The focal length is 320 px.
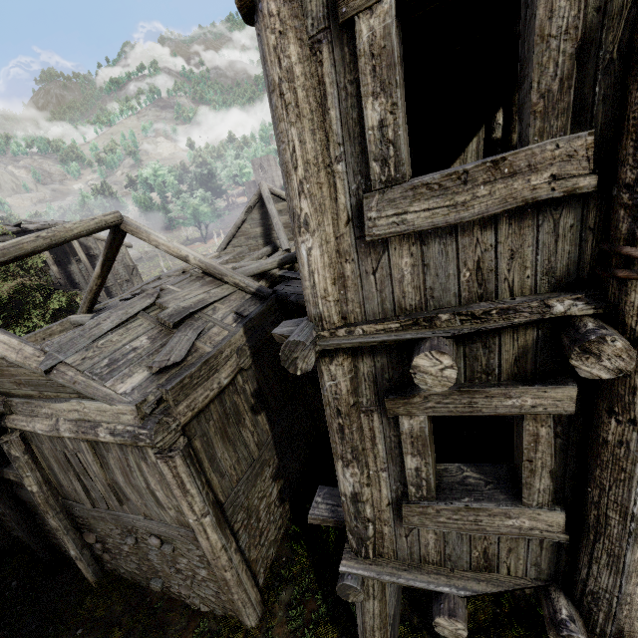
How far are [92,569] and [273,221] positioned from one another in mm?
14166

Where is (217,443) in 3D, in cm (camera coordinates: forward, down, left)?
(672, 261, 213)

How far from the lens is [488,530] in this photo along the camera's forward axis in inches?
115

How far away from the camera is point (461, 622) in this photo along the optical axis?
9.64ft

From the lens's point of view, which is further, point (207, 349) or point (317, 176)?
point (207, 349)

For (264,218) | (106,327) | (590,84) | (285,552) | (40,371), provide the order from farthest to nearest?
(264,218), (285,552), (106,327), (40,371), (590,84)

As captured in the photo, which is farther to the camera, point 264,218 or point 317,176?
point 264,218

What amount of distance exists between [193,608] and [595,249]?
404 inches

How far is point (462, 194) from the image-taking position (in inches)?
80.3

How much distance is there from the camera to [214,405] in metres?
6.73

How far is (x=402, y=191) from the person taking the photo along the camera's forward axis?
2131mm

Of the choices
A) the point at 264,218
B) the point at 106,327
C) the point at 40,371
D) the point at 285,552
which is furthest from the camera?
the point at 264,218

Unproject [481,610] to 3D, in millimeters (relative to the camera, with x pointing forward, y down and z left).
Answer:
(5941, 5431, -3036)

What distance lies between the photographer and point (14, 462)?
7277 mm

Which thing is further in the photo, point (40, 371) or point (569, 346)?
point (40, 371)

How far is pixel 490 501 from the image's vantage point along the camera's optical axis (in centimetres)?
288

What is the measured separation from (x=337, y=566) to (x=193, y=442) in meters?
4.47

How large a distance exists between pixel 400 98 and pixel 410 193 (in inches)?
22.0

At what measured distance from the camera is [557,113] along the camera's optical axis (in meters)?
1.76

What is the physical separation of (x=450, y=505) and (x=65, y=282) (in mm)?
29781

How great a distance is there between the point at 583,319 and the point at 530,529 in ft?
6.51

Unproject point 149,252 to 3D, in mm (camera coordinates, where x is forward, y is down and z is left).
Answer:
(67062, -13936, 35732)

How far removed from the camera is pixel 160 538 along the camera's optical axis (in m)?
6.91
